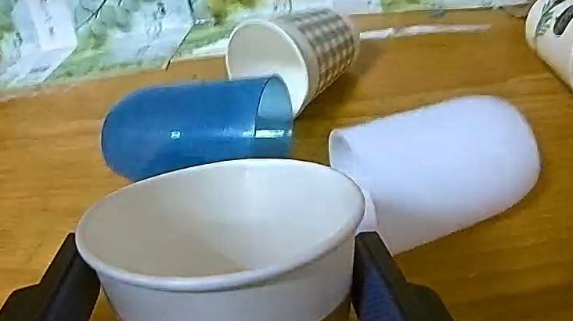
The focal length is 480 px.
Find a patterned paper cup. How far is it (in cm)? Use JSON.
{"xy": [306, 48], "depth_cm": 30.0}
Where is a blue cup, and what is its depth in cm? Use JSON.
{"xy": [159, 130], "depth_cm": 26.2}
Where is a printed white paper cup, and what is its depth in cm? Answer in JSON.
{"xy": [258, 306], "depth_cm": 8.3}
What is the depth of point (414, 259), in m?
0.20
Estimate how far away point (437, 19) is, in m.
0.42
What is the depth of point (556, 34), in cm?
26.4
